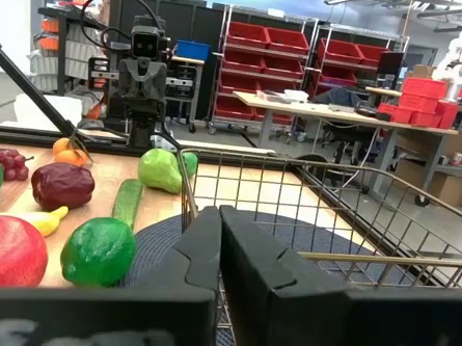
The range from the camera to the fruit at pixel (63, 183) is 18.2 inches.
The real-world width of the fruit at pixel (63, 183) is close to 3.2 inches.
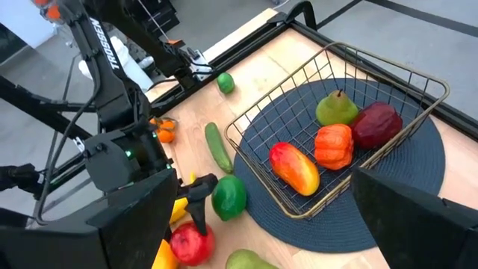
The range from the camera to the lumpy orange-red toy fruit at pixel (334, 141) is 15.6 inches.
The real-world width of the lumpy orange-red toy fruit at pixel (334, 141) is close to 2.4 inches.
